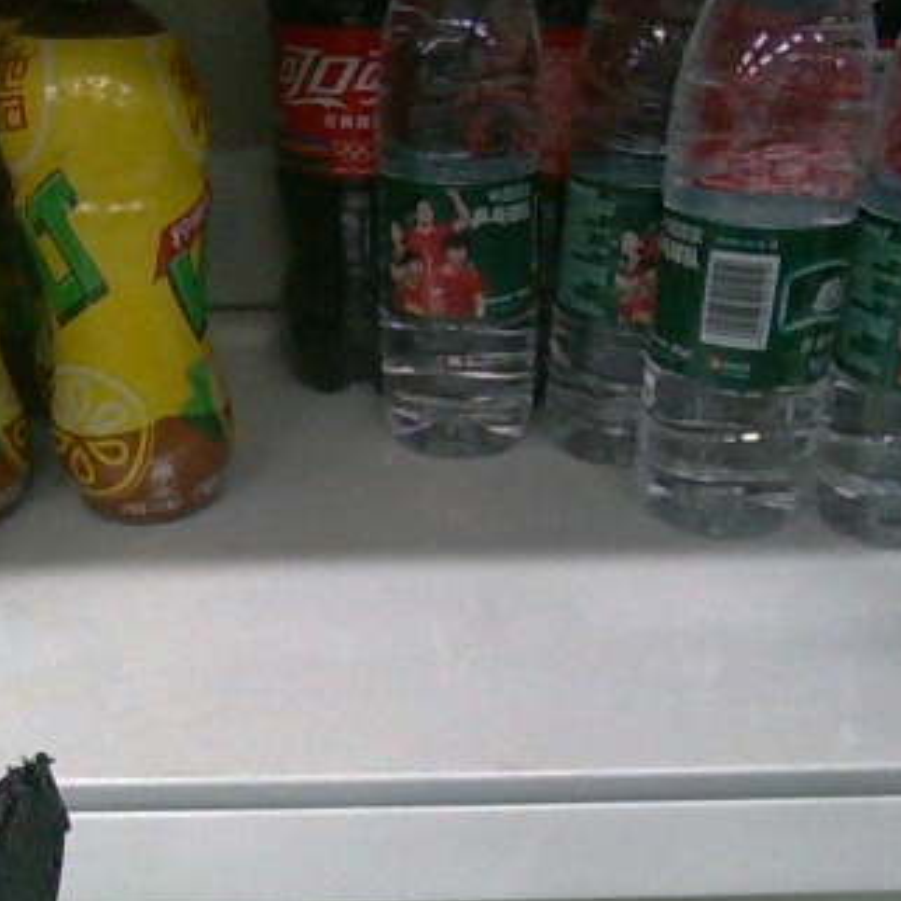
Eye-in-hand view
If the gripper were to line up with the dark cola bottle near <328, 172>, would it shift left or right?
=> Left.
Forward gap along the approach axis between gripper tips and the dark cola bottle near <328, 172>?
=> 15.7in.
